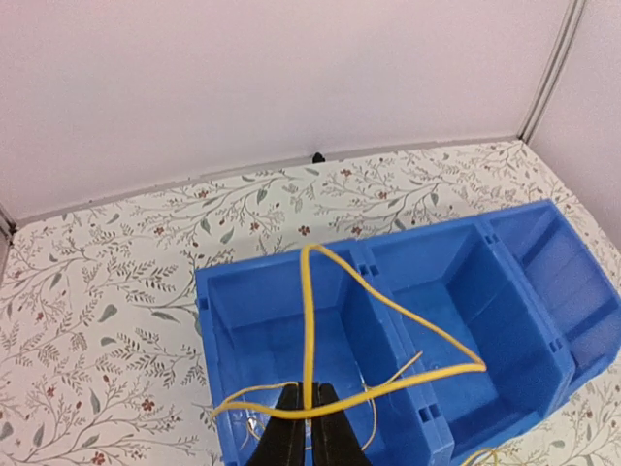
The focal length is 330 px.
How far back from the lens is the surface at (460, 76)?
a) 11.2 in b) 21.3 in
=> b
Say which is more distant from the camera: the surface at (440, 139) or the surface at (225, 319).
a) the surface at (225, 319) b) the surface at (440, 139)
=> b
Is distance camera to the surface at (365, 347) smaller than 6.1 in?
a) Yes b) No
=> b
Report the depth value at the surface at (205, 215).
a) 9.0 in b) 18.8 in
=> b
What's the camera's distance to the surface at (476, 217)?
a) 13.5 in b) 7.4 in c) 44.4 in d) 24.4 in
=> a
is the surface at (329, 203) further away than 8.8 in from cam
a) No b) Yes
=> b
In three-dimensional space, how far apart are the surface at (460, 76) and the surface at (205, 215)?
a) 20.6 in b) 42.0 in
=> a
